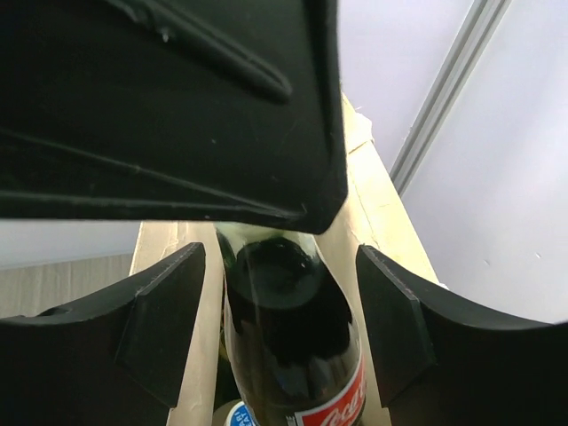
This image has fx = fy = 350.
the point at (425, 374) observed depth (m): 0.076
depth order the point at (427, 60) vs the point at (170, 74) - farther: point at (427, 60)
farther from camera (the point at (353, 174) vs the point at (207, 395)): point at (353, 174)
depth separation the point at (252, 302) to the point at (374, 64) (m): 0.357
the point at (353, 174) distance from the point at (425, 374) (m): 0.229
